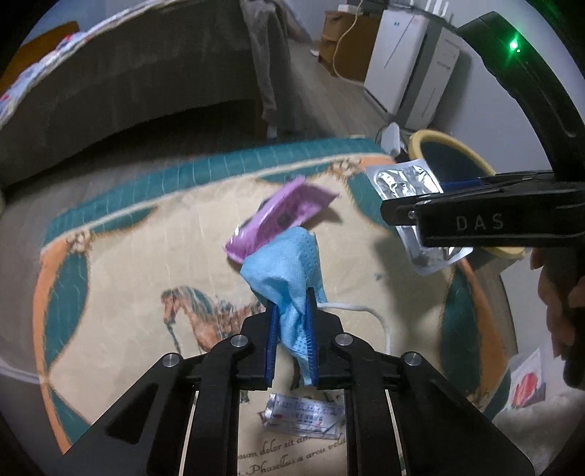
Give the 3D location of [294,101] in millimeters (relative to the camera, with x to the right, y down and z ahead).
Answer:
(5, -425, 592)

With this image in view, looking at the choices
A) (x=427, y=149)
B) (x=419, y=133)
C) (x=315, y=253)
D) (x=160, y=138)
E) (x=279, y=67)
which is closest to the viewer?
(x=315, y=253)

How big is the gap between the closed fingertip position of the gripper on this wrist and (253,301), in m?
0.055

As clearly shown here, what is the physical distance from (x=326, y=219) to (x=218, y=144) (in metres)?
0.566

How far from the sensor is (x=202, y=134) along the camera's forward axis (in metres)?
0.657

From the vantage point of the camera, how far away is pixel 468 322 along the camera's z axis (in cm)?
16.4

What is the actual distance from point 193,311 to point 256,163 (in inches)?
6.60

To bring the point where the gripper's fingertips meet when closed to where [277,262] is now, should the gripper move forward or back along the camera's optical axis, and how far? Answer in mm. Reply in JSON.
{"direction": "back", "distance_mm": 24}

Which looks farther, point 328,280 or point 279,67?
point 279,67

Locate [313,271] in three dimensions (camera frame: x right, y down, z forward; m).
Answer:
(0.011, 0.016, 0.119)

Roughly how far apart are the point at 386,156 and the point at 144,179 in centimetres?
31.8

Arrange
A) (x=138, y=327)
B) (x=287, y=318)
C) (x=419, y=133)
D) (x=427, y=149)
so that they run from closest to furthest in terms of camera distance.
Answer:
1. (x=287, y=318)
2. (x=138, y=327)
3. (x=419, y=133)
4. (x=427, y=149)

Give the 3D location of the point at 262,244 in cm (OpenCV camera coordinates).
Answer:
(-2.5, 0.2, 18.4)

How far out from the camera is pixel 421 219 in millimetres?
88

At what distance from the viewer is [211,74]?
44.3cm

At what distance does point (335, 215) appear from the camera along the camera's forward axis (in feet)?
0.732

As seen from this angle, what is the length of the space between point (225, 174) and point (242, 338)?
19.7cm

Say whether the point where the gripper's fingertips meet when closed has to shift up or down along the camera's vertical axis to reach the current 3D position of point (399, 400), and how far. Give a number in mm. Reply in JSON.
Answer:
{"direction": "down", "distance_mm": 16}

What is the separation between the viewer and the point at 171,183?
8.50 inches

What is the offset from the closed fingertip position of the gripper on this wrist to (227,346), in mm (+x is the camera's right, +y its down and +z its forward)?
(-23, 2, -59)

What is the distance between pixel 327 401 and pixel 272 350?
0.343ft

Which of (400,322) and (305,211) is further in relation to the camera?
(305,211)

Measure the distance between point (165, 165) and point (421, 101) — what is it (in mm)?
1049

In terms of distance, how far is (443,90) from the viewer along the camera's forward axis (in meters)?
0.671

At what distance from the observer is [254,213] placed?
21.5cm

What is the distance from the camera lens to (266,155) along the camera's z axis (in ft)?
0.813
